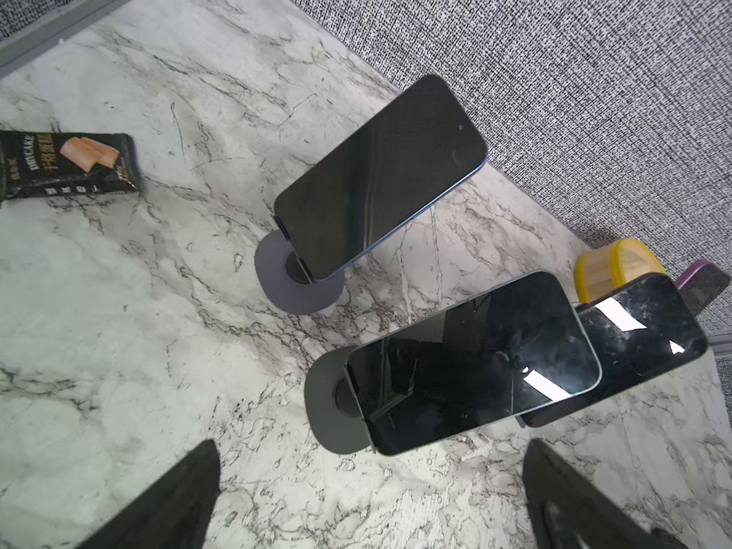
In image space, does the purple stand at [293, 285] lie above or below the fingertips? above
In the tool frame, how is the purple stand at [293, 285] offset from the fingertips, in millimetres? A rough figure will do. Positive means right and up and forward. (-66, -42, 183)
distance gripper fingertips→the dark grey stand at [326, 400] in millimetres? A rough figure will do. 172
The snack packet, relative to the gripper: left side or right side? left
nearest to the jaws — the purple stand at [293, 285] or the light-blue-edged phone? light-blue-edged phone
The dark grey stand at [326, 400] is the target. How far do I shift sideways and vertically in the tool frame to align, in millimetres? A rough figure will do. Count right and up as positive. (-33, -113)
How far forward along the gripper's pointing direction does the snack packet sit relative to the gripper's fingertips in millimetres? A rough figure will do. 159
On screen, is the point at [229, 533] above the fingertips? no
